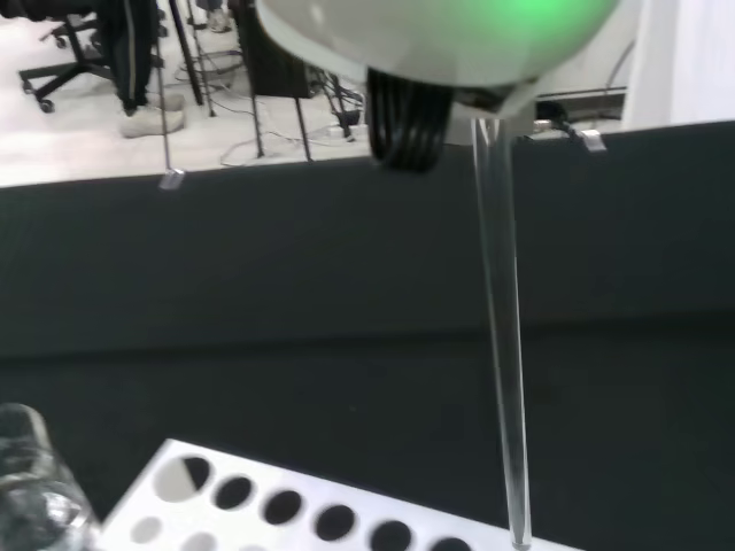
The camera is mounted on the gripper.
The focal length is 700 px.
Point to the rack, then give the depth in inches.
(x=288, y=510), 14.2 inches
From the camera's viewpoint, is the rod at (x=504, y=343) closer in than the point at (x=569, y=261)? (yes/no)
yes
